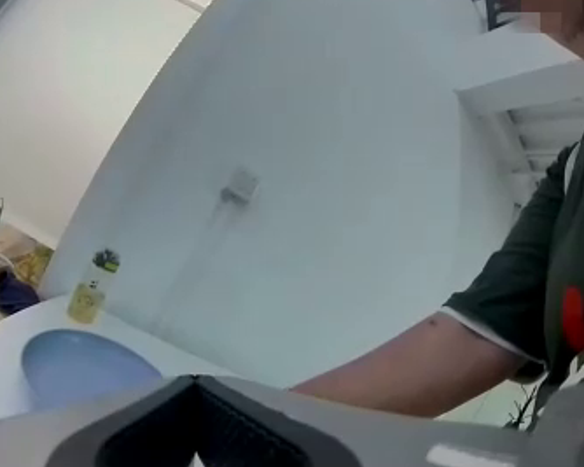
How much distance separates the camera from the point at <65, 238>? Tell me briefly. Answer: Its depth is about 49.6 cm.
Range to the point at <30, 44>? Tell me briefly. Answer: I'd say 59.2 cm.
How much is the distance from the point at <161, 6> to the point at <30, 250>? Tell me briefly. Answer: About 121.2 cm, straight-line.
